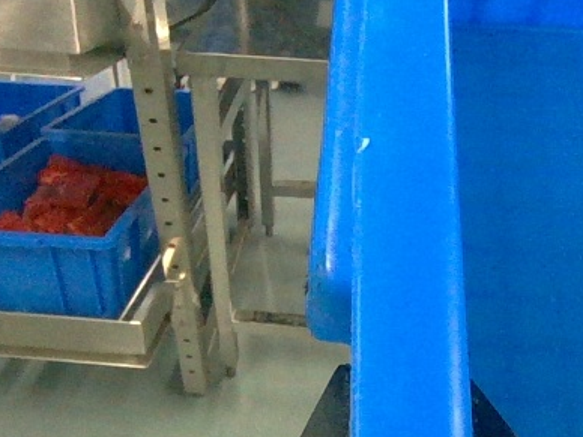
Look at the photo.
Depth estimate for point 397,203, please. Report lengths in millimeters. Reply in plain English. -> Along the camera's viewing axis, point 397,203 is 82 mm out.
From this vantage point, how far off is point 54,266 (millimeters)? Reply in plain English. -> Point 54,266 is at a depth of 1038 mm.
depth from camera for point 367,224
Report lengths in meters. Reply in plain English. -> Point 367,224 sits 0.081 m from the camera.
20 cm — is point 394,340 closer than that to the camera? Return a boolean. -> true
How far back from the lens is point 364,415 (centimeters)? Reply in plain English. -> Relative to the camera, point 364,415 sits at a depth of 7.0 cm.
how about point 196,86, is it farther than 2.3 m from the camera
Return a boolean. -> false
